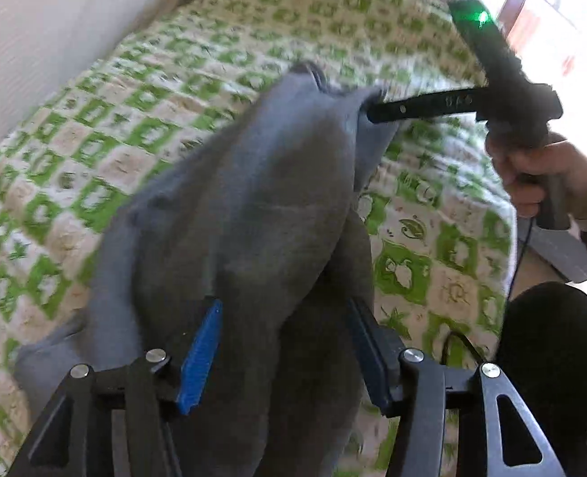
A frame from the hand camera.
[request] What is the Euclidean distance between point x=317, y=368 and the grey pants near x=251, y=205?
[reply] About 98 millimeters
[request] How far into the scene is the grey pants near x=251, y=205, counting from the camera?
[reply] About 159 millimeters
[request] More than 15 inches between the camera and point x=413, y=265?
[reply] Nope
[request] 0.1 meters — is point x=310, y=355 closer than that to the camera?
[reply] Nope
